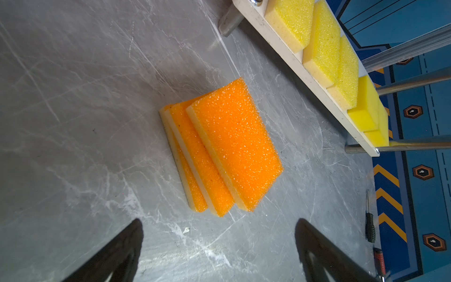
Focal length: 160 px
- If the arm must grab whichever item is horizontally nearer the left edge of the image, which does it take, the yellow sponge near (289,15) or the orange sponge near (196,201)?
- The orange sponge
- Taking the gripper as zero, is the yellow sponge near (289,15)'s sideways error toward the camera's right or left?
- Right
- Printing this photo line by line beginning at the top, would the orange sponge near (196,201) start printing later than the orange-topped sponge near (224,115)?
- Yes
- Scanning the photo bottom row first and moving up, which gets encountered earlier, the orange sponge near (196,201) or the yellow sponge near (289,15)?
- The orange sponge
